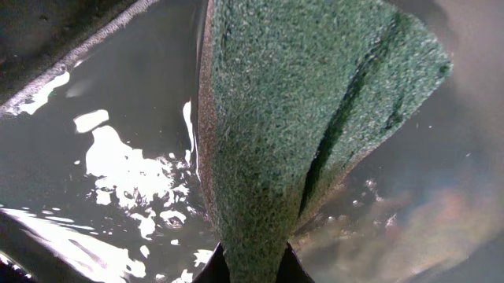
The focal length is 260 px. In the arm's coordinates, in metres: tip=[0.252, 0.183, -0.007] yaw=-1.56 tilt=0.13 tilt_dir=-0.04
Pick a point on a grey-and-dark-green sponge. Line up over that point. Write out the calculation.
Grey-and-dark-green sponge: pixel (323, 69)
Where the gripper would land: (250, 232)
Error right in the picture ≈ 0.020 m
Error up in the picture ≈ 0.060 m
Picture right, in the arm's axes = (cos(yaw), sin(yaw)) = (cos(-1.56), sin(-1.56)) = (0.011, -1.000)
Picture up, in the arm's axes = (-sin(yaw), cos(yaw)) = (1.000, 0.011)
Move = error right × picture right + error up × picture up = 0.020 × (0.011, -1.000) + 0.060 × (1.000, 0.011) = (0.060, -0.019) m
New position = tip + move = (0.252, 0.183) + (0.060, -0.019) = (0.312, 0.164) m
Length of the move = √(0.060² + (-0.019)²) = 0.063 m
Lined up to begin with (within 0.02 m)? 0.063 ≥ 0.02, so no
